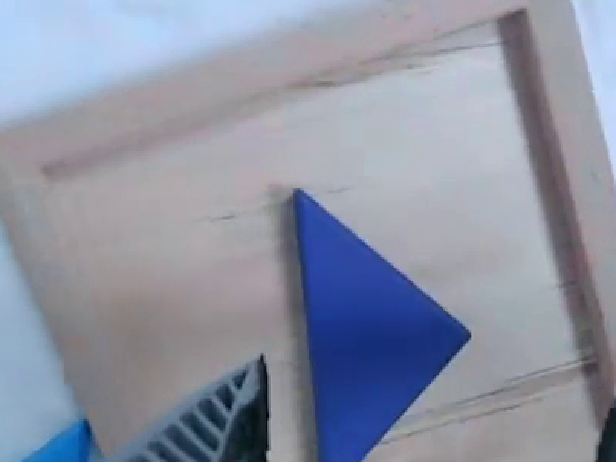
### What distance is the spot at [52, 143] from the camera at in millimetres?
139

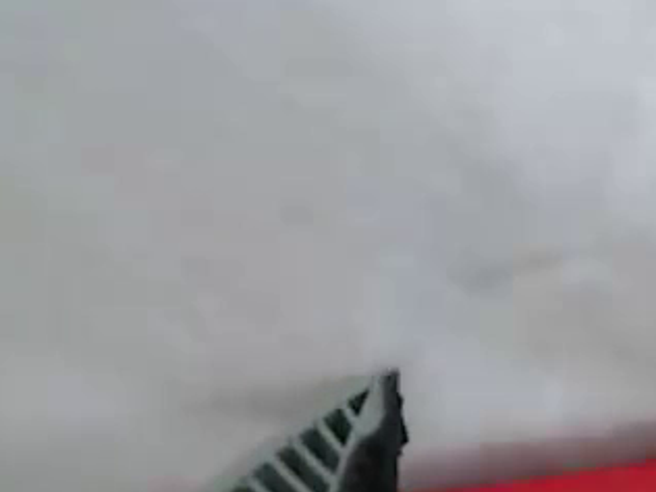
### What distance is the spot at [312, 63] from the camera at in millimetres?
102

